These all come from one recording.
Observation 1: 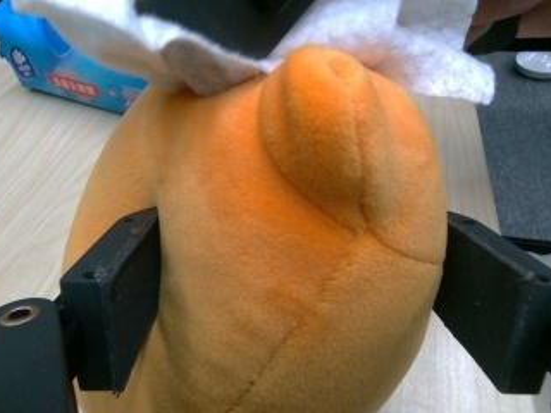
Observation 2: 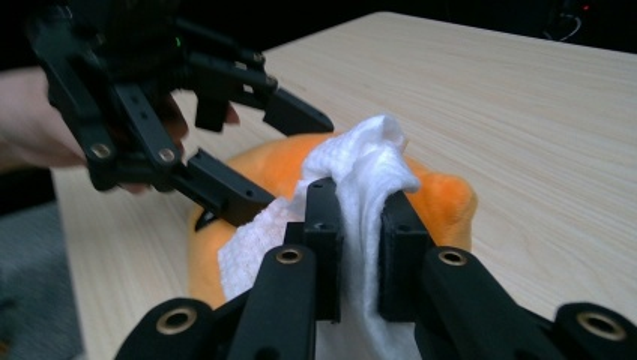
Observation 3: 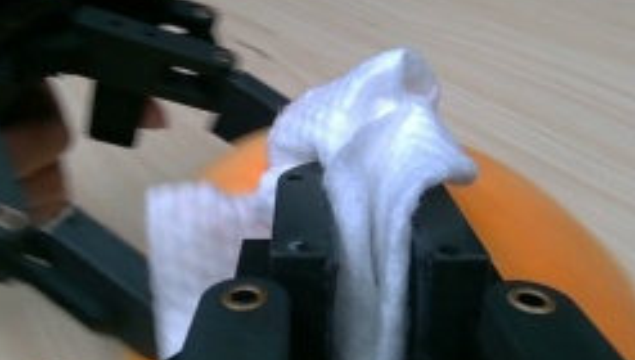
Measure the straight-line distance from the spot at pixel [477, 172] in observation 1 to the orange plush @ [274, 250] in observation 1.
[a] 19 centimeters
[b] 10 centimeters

a

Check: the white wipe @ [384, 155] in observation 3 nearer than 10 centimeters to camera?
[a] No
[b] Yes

b

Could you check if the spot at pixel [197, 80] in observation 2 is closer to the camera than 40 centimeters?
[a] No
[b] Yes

b

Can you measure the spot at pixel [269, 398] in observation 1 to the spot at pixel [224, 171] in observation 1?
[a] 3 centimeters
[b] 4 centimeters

b

